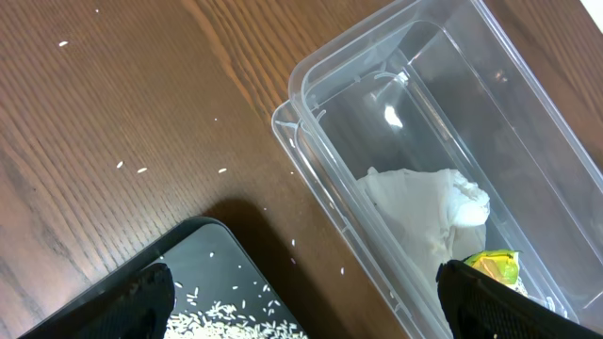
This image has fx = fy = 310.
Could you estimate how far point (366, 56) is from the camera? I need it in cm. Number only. 23.6
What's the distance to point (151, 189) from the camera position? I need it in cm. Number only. 25.8
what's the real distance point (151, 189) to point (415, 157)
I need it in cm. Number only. 23.8
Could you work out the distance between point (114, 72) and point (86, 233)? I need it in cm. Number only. 13.8
